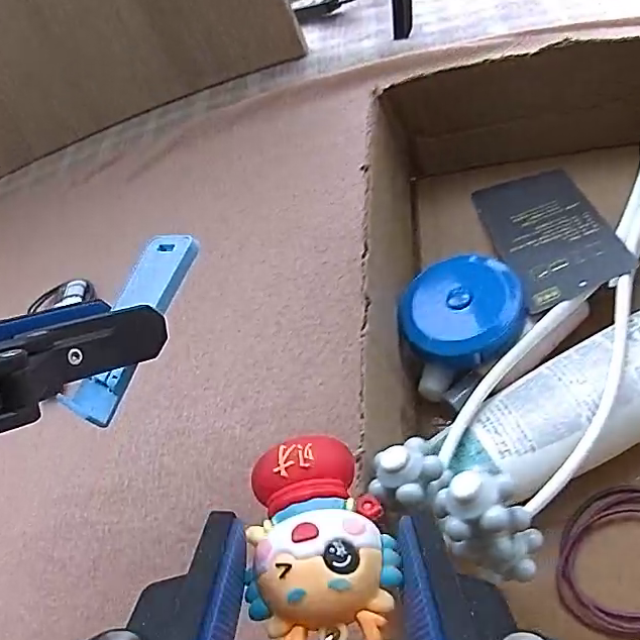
Question: Exceeds 0.034 meters in width: the blue round tape measure at (464, 303)? (Y/N)
Answer: Y

Question: Tell me the distance from the viewpoint to the blue round tape measure at (464, 303). (in meters) No need to be exact. Reply in plain English.
Answer: It's 0.24 meters away.

Question: Along the viewing direction, how far away is the cartoon figure keychain, in meters? No need to be exact. Reply in plain English.
Answer: Estimated at 0.11 meters.

Question: Estimate, in the real 3D scene, the distance from the cartoon figure keychain at (324, 567) to the blue round tape measure at (464, 303). (in meters) No need to be exact. Reply in plain English.
Answer: My estimate is 0.15 meters.

